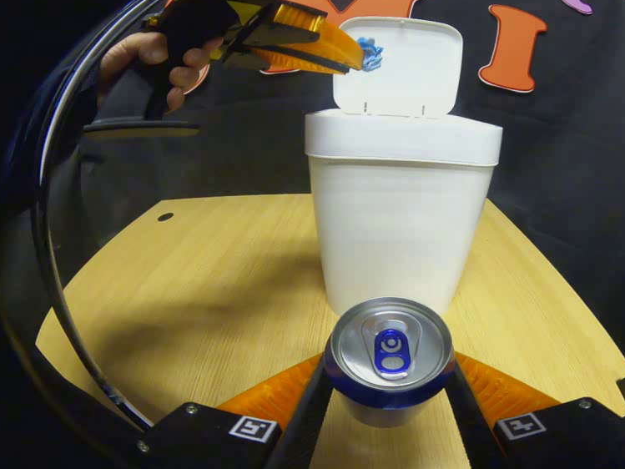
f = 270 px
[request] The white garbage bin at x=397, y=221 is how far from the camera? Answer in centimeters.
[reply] approx. 23.2 centimetres
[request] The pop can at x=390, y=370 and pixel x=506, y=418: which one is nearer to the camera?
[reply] pixel x=506, y=418
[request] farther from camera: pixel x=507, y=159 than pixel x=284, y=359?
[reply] yes
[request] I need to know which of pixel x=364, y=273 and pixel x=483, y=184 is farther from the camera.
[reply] pixel x=364, y=273
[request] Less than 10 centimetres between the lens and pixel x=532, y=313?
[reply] no
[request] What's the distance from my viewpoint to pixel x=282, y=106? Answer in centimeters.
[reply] approx. 55.7 centimetres
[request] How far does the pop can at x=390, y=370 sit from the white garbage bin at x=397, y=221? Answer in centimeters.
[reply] approx. 16.4 centimetres
